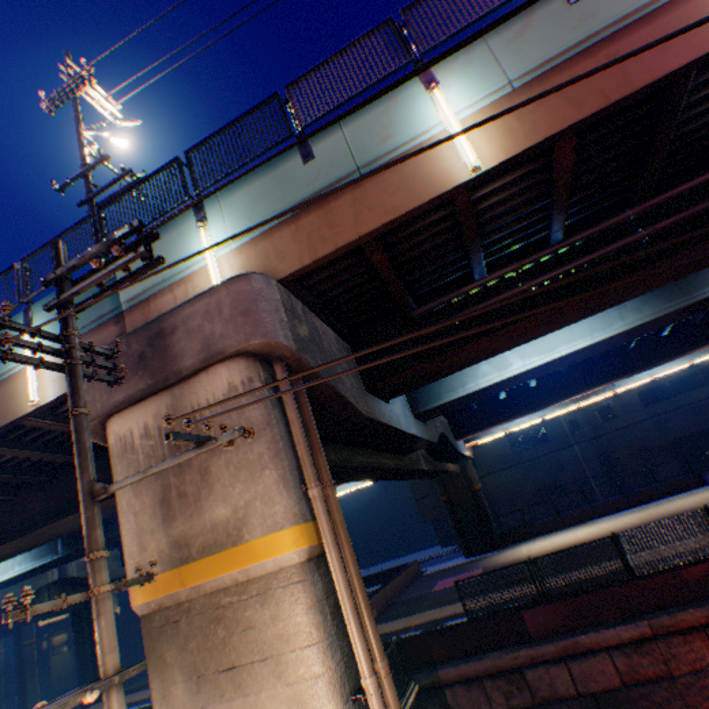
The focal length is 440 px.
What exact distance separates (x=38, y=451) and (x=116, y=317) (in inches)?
210

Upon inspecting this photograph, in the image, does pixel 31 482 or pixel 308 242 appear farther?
pixel 31 482

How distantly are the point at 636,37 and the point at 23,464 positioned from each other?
17.0m

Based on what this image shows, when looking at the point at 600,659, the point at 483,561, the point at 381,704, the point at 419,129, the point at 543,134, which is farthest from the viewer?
the point at 483,561

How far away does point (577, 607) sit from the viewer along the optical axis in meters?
12.2

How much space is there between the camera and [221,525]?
20.9 ft

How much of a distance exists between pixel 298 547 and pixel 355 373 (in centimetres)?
508

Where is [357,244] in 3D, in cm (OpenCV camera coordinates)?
(4, -194, 787)

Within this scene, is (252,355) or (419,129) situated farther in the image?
(419,129)

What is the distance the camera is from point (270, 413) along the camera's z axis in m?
6.79

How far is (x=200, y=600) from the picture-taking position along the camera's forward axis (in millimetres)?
6247

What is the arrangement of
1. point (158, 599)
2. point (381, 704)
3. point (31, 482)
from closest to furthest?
point (381, 704), point (158, 599), point (31, 482)

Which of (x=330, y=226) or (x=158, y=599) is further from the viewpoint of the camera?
(x=330, y=226)

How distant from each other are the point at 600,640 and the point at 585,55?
44.6 feet

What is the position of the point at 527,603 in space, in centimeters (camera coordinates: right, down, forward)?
(516, 747, 1261)

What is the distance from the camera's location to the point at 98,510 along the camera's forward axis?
5.17 meters

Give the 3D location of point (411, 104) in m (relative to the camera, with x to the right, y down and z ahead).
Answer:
(1.01, -4.41, 8.00)

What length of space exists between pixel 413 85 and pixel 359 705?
9943 mm

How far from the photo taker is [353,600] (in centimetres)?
599

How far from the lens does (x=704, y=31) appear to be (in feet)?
21.6

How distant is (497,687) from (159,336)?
13300mm

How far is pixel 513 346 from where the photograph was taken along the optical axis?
1152 centimetres

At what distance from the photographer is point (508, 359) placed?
14.9 meters
